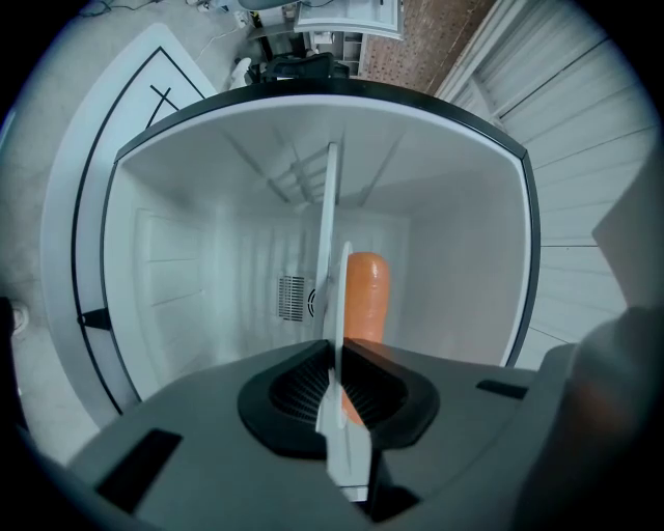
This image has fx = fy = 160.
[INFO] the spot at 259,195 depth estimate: 20 cm
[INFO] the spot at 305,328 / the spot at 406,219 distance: 26 cm
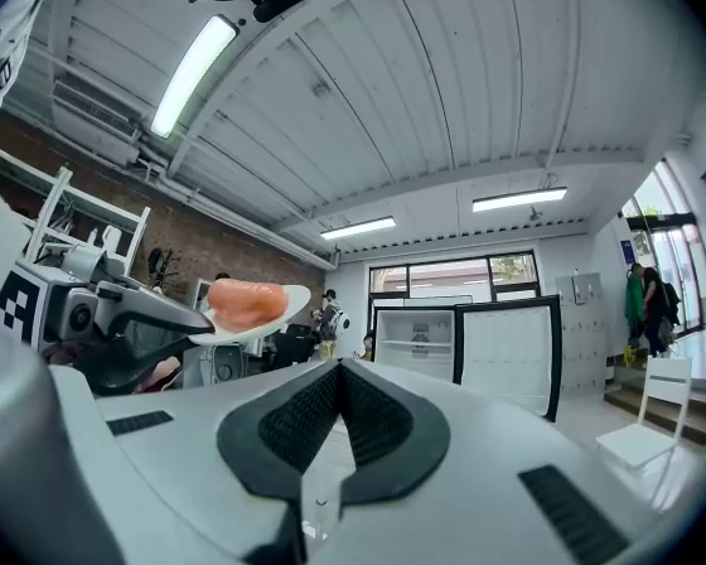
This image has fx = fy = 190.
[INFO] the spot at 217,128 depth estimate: 126 cm
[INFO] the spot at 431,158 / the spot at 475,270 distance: 249 cm
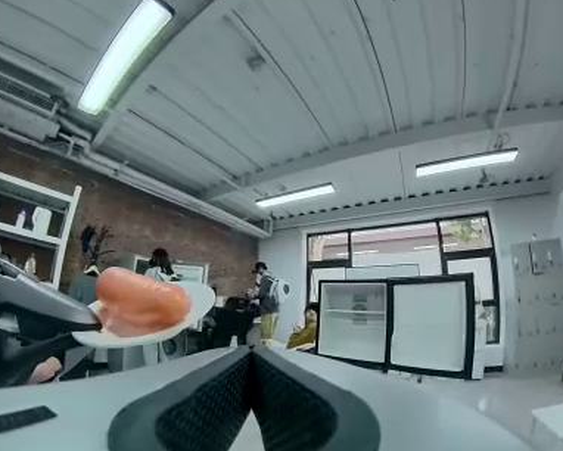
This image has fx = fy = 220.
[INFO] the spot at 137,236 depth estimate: 257 cm
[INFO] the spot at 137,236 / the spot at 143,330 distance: 303 cm
